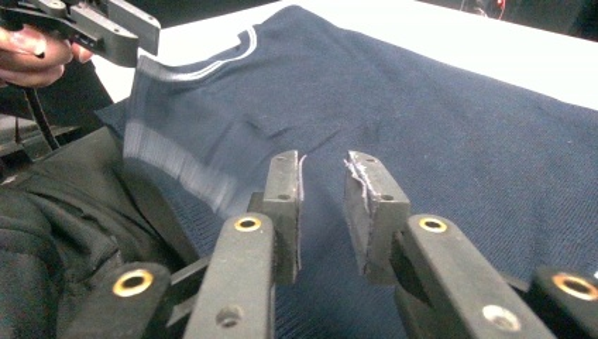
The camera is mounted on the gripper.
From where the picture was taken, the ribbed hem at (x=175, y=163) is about 24.0 cm away.
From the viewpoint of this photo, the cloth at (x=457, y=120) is 26.6 cm away.
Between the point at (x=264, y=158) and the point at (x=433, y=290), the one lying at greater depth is the point at (x=264, y=158).
